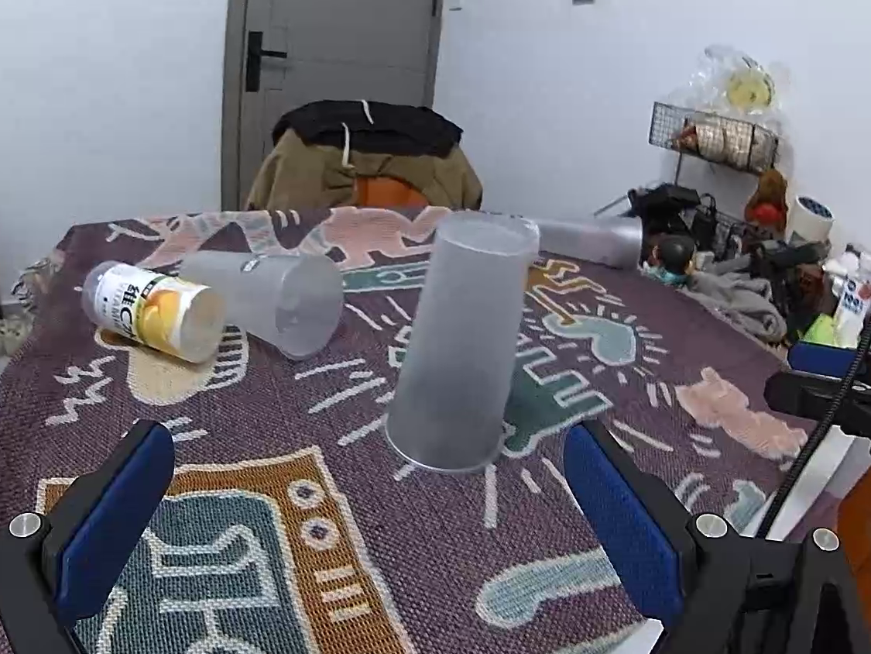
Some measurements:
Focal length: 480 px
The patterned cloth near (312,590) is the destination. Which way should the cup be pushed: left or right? Left
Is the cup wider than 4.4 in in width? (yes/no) No
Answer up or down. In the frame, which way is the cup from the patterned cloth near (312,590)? Up
